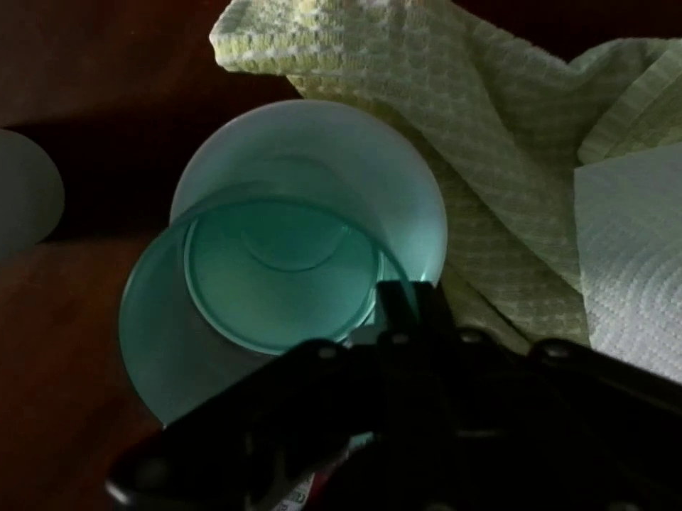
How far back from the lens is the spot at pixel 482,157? About 0.246 m from the camera.
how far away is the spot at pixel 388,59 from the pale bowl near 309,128 roughly 0.047 m
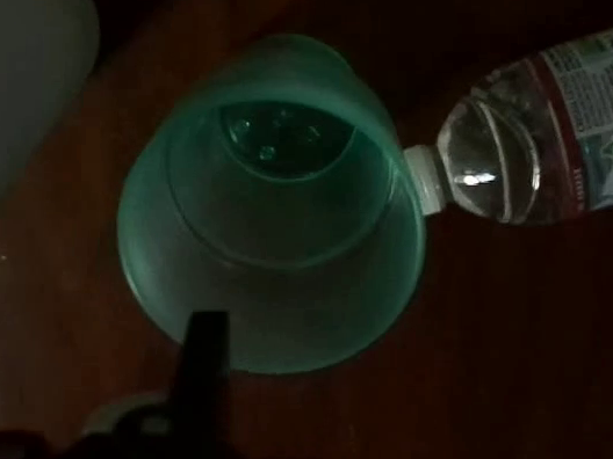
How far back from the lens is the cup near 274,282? About 0.279 m from the camera.
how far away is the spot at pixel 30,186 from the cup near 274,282 roughly 0.159 m
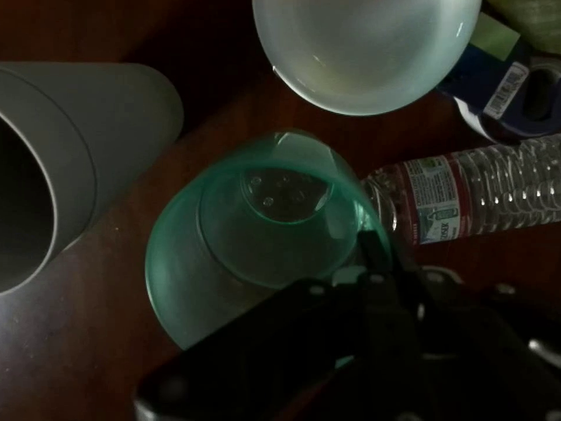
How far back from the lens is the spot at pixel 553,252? About 0.370 m from the camera.
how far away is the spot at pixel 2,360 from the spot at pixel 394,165 roughly 0.440 m
